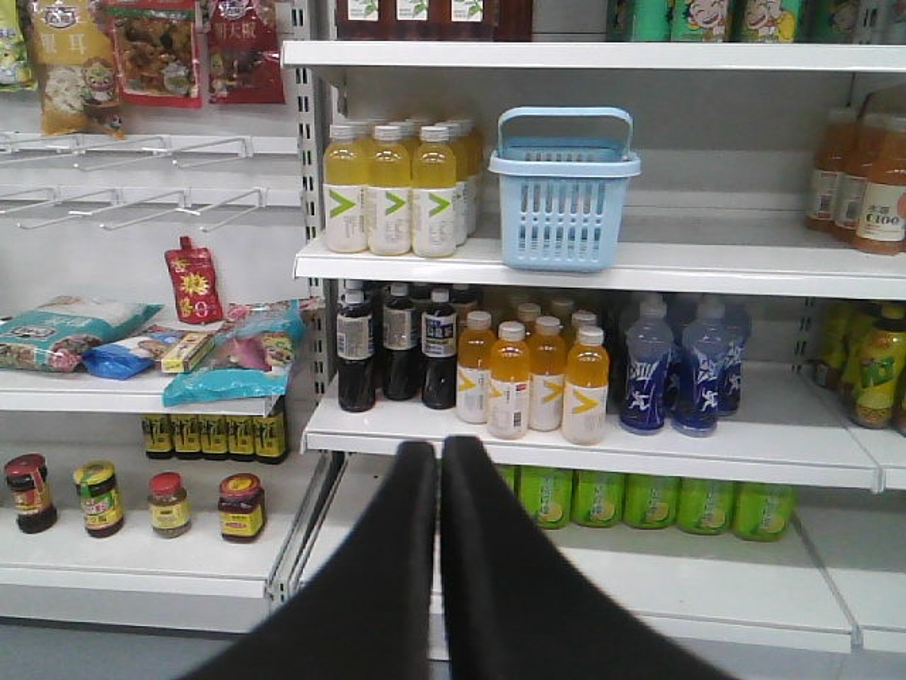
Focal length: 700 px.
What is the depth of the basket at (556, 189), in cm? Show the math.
Physical size ≈ 16.2 cm
Edge pixels: (500, 189), (626, 189)
Size in pixels = 626 - 500 = 126 px
Distance = focal length * physical size / size in pixels = 700 * 16.2 / 126 = 90.0 cm
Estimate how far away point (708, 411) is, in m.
1.114
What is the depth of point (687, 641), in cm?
111.4
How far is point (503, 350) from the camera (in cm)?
106.7
